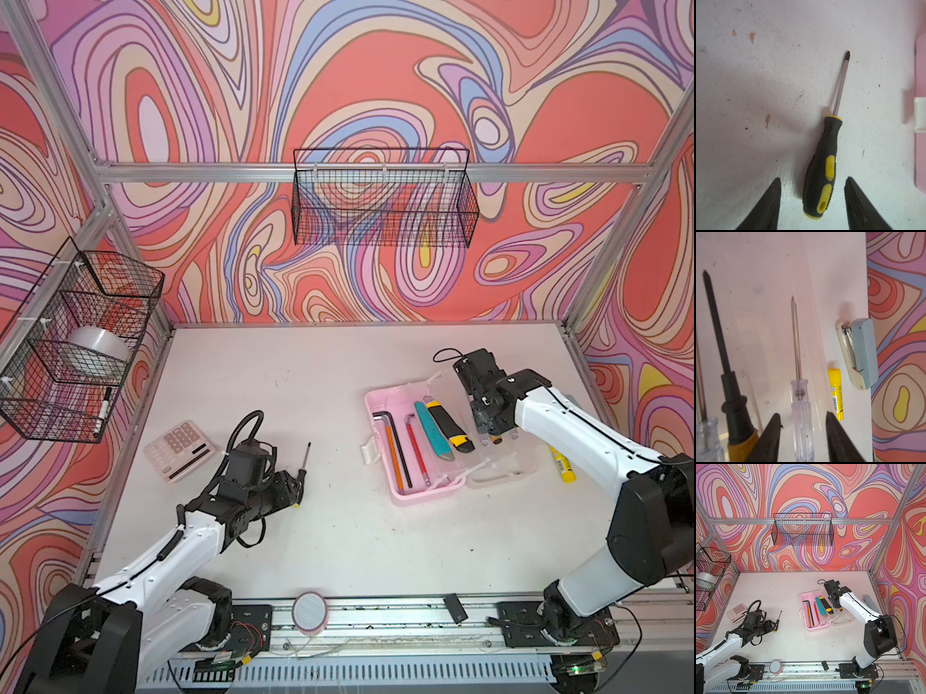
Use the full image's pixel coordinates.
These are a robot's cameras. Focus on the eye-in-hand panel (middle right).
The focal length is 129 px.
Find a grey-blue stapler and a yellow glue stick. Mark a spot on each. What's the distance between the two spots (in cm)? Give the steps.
Grey-blue stapler: at (860, 353), depth ≈ 26.4 cm
Yellow glue stick: at (836, 393), depth ≈ 26.2 cm
Difference in the image plane ≈ 9.1 cm
Depth difference = 26.4 − 26.2 = 0.2 cm
Distance = √(difference in the image plane² + depth difference²) = √(9.1² + 0.2²) = 9.1 cm
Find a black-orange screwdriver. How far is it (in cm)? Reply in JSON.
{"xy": [735, 407], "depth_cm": 8.3}
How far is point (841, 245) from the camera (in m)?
0.31
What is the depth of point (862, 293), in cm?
33.8
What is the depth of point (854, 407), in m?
0.32
